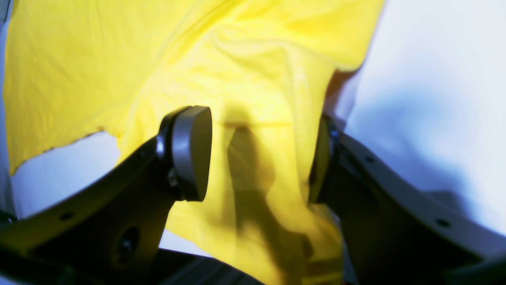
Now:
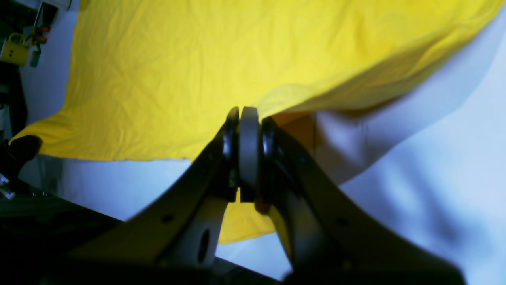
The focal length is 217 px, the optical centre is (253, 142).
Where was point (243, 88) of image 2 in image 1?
[136, 39]
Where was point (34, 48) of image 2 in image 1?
out of view
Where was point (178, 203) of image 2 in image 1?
on the gripper
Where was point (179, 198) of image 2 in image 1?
on the gripper
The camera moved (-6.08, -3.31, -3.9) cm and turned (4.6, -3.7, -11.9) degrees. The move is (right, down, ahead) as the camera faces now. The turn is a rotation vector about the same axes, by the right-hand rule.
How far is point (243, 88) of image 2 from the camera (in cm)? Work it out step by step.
Match in image 1: (136, 39)
Lens distortion: small
With the camera's turn undone = (136, 39) rotated by (-4.6, 3.7, 11.9) degrees = (177, 43)
Shift in x = 177 - 243 = -66 px
Pixels from centre = 177 - 253 = -76 px
Depth = (focal length · move right - pixels from centre · move ahead) / shift = (217 · (-6.08) - (-76) · (-3.9)) / (-66) = (-1319.36 - 296.4) / (-66) = -1615.76 / (-66) = 24.5 cm
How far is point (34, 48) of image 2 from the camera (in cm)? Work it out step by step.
Match in image 1: out of view, so can't triangulate
Depth by eye ≈ 70.2 cm
